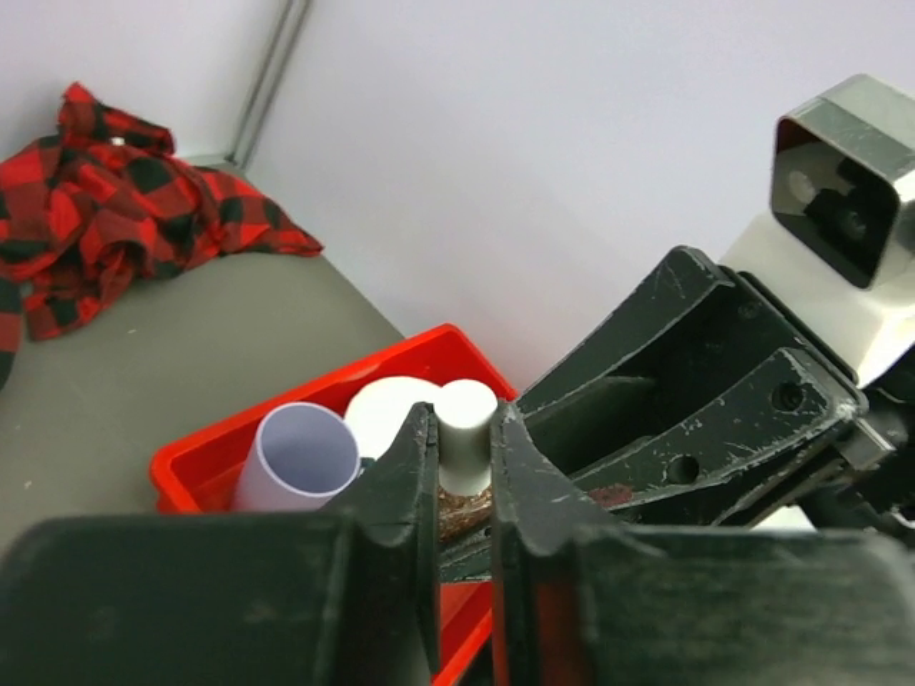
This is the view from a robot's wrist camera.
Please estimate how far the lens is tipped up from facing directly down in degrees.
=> 55
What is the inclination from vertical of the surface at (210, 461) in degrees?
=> 8
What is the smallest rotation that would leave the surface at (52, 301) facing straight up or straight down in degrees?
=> 27
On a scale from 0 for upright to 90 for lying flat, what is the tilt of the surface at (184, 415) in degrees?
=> 90
